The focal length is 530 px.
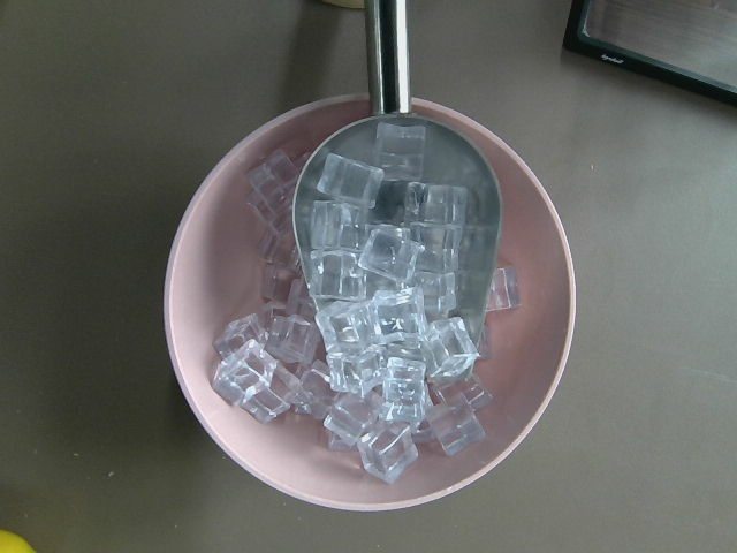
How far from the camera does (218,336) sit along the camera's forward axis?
0.29 metres

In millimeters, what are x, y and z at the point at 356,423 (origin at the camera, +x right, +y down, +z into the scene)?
(-7, 77, 276)

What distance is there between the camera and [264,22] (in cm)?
33.7

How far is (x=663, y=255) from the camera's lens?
38.8 cm

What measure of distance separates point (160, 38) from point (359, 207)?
7.07 inches

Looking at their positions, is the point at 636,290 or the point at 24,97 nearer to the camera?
the point at 24,97

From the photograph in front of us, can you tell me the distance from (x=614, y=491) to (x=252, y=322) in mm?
290

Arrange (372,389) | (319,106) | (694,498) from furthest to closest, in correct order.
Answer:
(694,498)
(372,389)
(319,106)

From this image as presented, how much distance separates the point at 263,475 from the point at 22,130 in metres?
0.25

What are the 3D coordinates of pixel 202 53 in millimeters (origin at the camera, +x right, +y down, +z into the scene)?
(-105, -138, 332)

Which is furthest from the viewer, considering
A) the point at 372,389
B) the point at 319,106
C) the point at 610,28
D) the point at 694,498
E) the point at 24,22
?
the point at 694,498

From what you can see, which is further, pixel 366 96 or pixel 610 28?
pixel 610 28

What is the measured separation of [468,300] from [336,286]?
0.07 meters

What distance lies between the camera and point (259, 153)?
0.853ft

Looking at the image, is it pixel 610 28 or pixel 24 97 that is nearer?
pixel 24 97

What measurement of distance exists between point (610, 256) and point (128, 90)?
0.34m

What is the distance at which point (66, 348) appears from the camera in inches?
12.72

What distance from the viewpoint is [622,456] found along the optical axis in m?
0.39

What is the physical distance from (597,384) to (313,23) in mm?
314

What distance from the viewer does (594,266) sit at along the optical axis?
1.243 ft

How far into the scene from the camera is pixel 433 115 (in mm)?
256

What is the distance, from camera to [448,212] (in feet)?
0.88

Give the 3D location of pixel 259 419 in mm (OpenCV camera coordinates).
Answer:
(-59, 78, 286)
